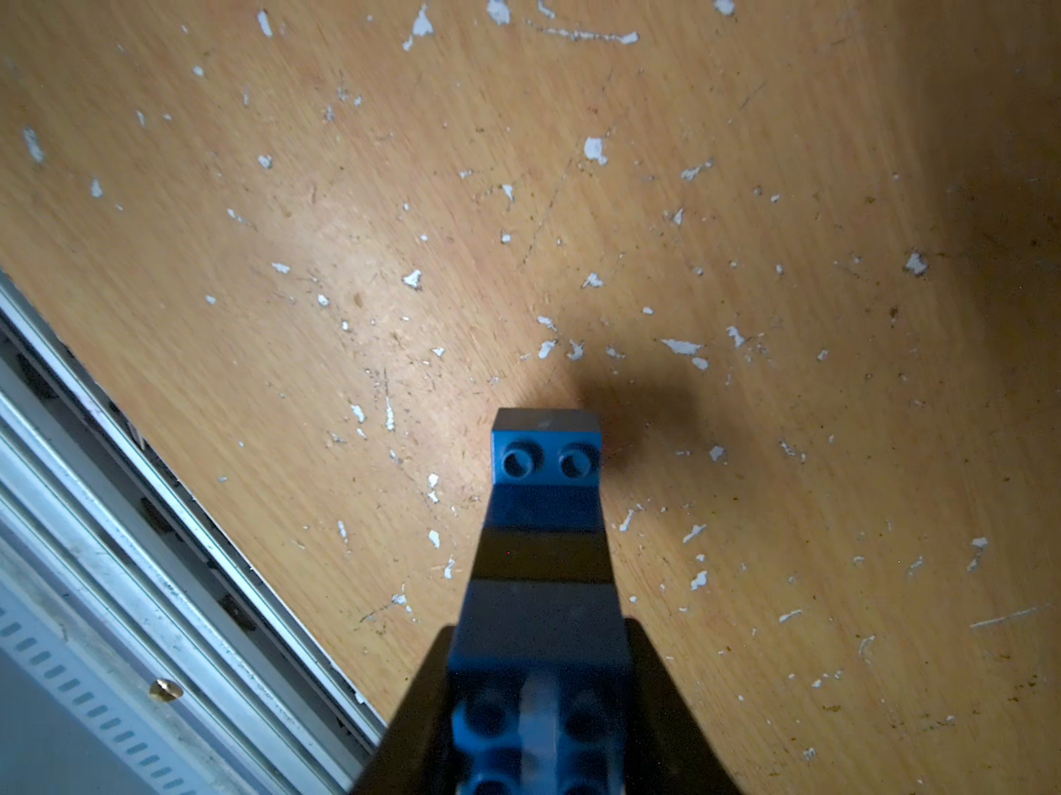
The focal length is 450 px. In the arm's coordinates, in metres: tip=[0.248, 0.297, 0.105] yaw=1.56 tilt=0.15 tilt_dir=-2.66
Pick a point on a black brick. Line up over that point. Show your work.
Black brick: pixel (542, 619)
Where the gripper would land: (527, 648)
Gap right in the picture ~ 0.004 m
Gap up in the picture ~ 0.015 m
Picture right, in the arm's axes = (cos(yaw), sin(yaw)) = (cos(1.56), sin(1.56)) = (0.011, 1.000)
Picture up, in the arm's axes = (-sin(yaw), cos(yaw)) = (-1.000, 0.011)
Move = gap right * picture right + gap up * picture up = 0.004 * (0.011, 1.000) + 0.015 * (-1.000, 0.011) = (-0.015, 0.004) m
Target = tip + move = (0.248, 0.297) + (-0.015, 0.004) = (0.233, 0.301) m
Length of the move = sqrt((-0.015)**2 + 0.004**2) = 0.016 m
Lined up already (within 0.02 m)? 0.016 < 0.02, so yes
